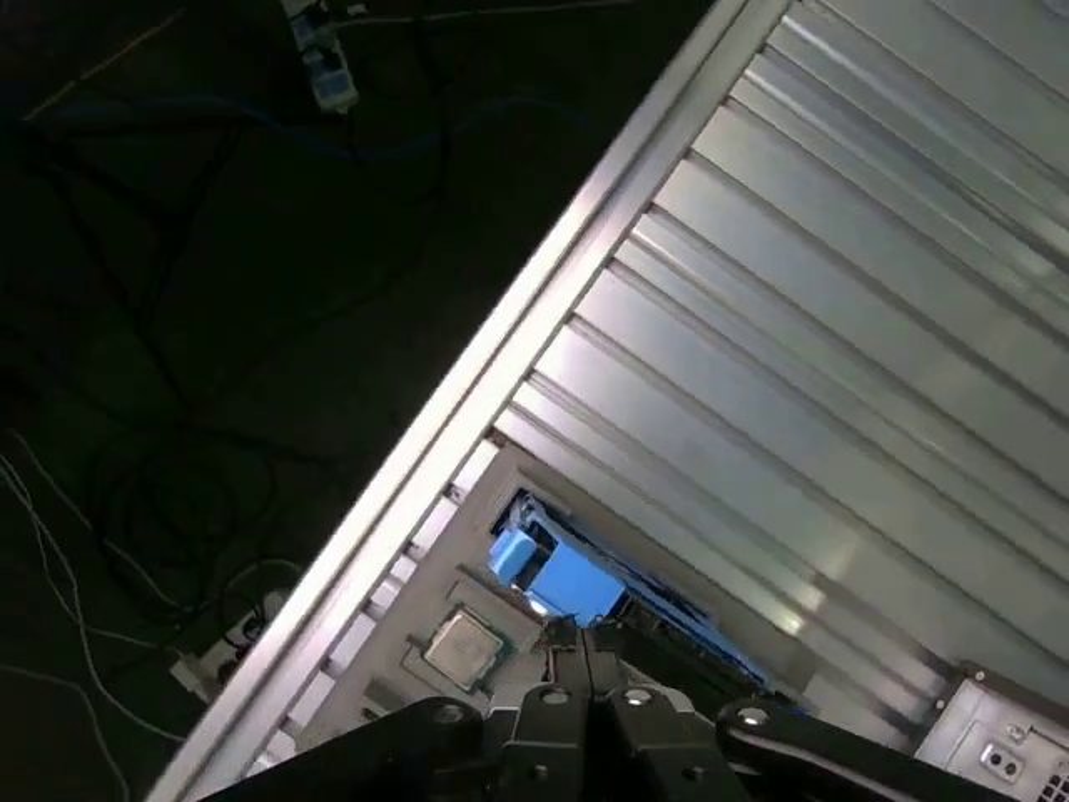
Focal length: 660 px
Tell me the width of the square silver processor chip in the real world. Answer in a sentence.
=> I'd estimate 3.5 cm.
Looking at this photo, what's the depth of the square silver processor chip? Tell me briefly.
=> Roughly 34.8 cm from the viewpoint.
